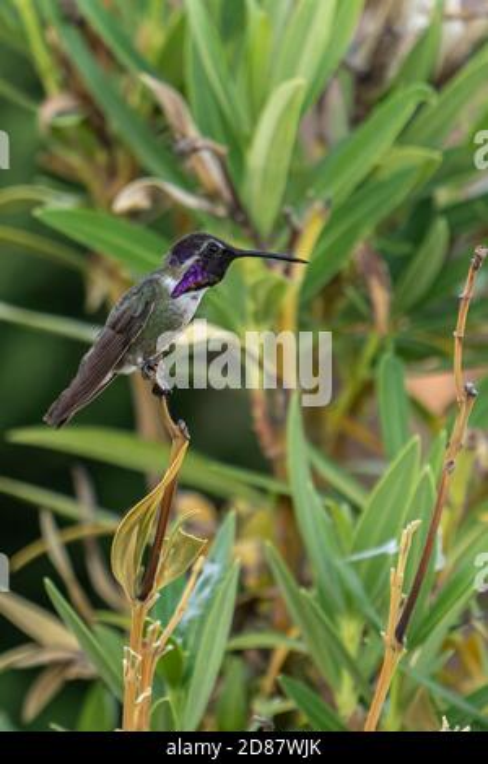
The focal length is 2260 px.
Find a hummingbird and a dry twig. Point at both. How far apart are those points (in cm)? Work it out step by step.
Hummingbird: at (152, 321), depth ~ 55.5 cm
Dry twig: at (391, 631), depth ~ 61.1 cm
Gap across the image ~ 10.3 cm
Depth gap = 61.1 - 55.5 = 5.6 cm
Total distance = sqrt(gap across the image**2 + depth gap**2) = sqrt(10.3**2 + 5.6**2) = 11.7 cm
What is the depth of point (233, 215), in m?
0.906
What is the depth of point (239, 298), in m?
0.891
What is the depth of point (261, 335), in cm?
88.9
